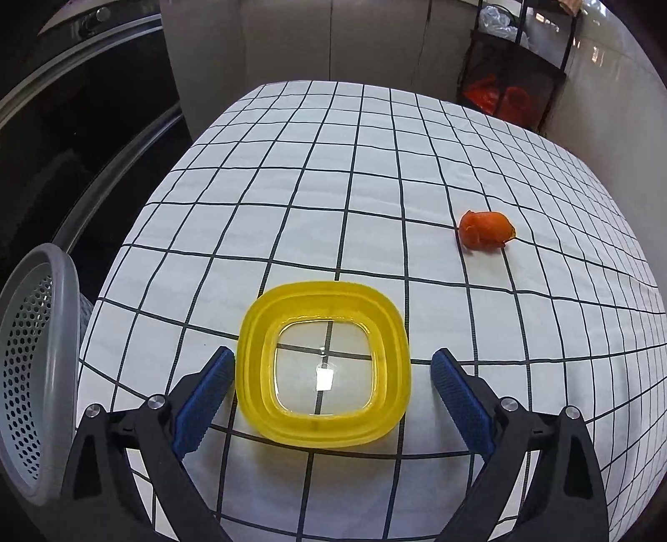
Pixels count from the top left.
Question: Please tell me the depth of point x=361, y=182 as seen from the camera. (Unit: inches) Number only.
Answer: 7.3

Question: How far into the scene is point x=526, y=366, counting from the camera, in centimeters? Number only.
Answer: 11.1

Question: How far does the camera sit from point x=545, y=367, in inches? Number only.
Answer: 4.3

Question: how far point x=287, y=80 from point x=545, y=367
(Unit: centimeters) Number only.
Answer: 120.2

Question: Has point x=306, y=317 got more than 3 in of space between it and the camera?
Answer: yep

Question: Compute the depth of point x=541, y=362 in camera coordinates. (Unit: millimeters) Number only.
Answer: 111

